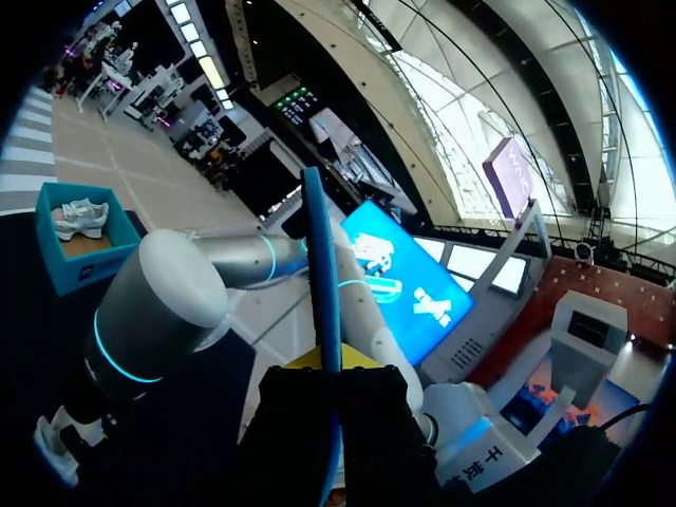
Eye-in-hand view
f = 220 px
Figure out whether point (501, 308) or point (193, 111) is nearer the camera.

Point (501, 308).

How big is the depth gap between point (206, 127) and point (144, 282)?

5.00 m.

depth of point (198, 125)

4.90 m.

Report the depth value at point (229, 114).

5.63 m.

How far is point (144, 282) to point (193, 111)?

7.58 m.

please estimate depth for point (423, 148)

5.55 m.

